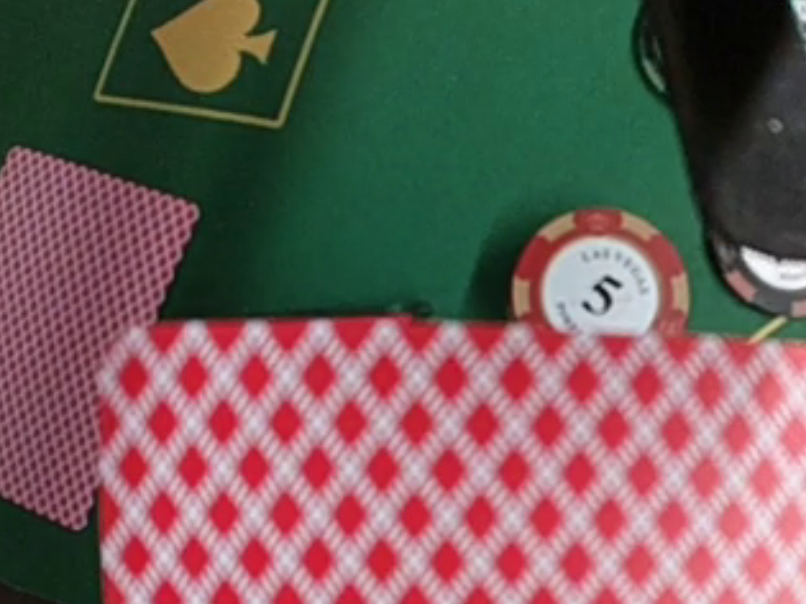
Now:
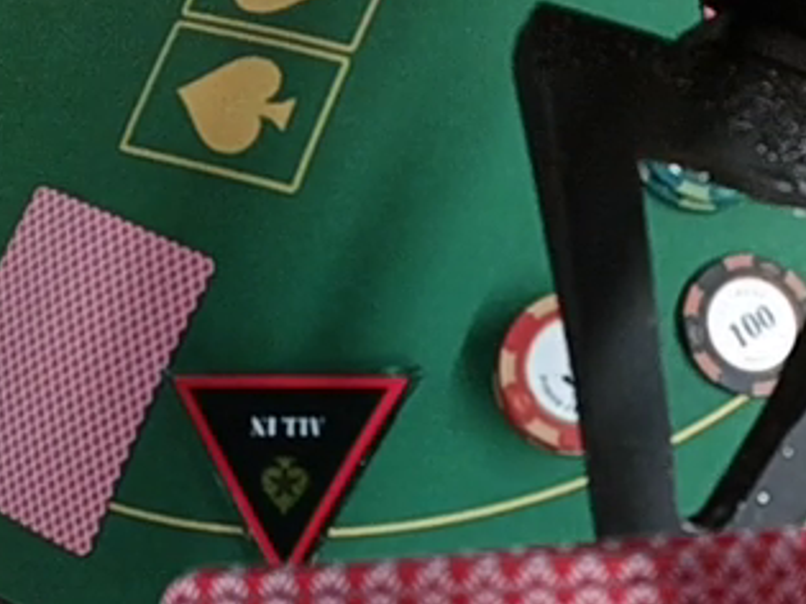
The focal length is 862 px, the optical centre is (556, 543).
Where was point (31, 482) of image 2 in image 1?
[22, 456]
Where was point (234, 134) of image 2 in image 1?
[213, 72]
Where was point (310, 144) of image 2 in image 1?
[295, 75]
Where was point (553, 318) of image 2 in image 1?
[571, 238]
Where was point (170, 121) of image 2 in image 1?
[145, 65]
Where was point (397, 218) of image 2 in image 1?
[393, 146]
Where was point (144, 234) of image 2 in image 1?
[124, 185]
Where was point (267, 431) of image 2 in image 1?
hidden
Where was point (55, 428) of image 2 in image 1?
[42, 398]
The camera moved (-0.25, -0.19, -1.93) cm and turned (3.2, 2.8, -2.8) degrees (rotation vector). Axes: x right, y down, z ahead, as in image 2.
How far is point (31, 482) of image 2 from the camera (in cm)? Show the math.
Match in image 1: (22, 456)
Lens distortion: too large to triangulate
Depth by eye ≈ 20.9 cm
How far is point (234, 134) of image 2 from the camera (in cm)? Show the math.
Match in image 1: (213, 72)
Lens distortion: too large to triangulate
Depth by eye ≈ 20.8 cm
